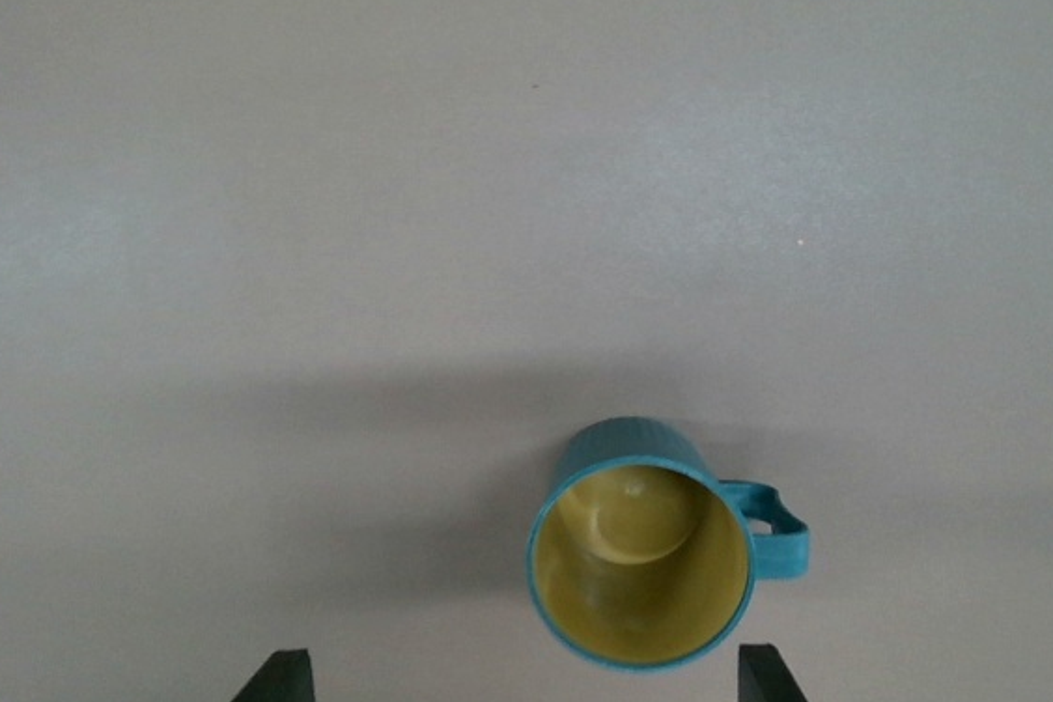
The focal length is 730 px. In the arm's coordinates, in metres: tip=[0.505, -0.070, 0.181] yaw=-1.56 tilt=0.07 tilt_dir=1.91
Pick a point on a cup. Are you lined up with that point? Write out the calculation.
Cup: at (646, 551)
Where the gripper would land: (574, 466)
Gap right in the image ≈ 0.035 m
Gap up in the image ≈ -0.042 m
Image right, in the arm's axes = (cos(yaw), sin(yaw)) = (cos(-1.56), sin(-1.56)) = (0.011, -1.000)
Image up, in the arm's axes = (-sin(yaw), cos(yaw)) = (1.000, 0.011)
Move = gap right · image right + gap up · image up = 0.035 · (0.011, -1.000) + (-0.042) · (1.000, 0.011) = (-0.042, -0.035) m
Target = tip + move = (0.505, -0.070) + (-0.042, -0.035) = (0.463, -0.105) m
Distance to move = √((-0.042)² + (-0.035)²) = 0.055 m
Lined up (within 0.02 m)? 0.055 ≥ 0.02, so no
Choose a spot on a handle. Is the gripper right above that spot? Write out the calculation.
Handle: at (783, 551)
Where the gripper would land: (574, 466)
Gap right in the image ≈ 0.082 m
Gap up in the image ≈ -0.013 m
Image right, in the arm's axes = (cos(yaw), sin(yaw)) = (cos(-1.56), sin(-1.56)) = (0.011, -1.000)
Image up, in the arm's axes = (-sin(yaw), cos(yaw)) = (1.000, 0.011)
Move = gap right · image right + gap up · image up = 0.082 · (0.011, -1.000) + (-0.013) · (1.000, 0.011) = (-0.012, -0.082) m
Target = tip + move = (0.505, -0.070) + (-0.012, -0.082) = (0.493, -0.152) m
Distance to move = √((-0.012)² + (-0.082)²) = 0.083 m
Lined up (within 0.02 m)? 0.083 ≥ 0.02, so no
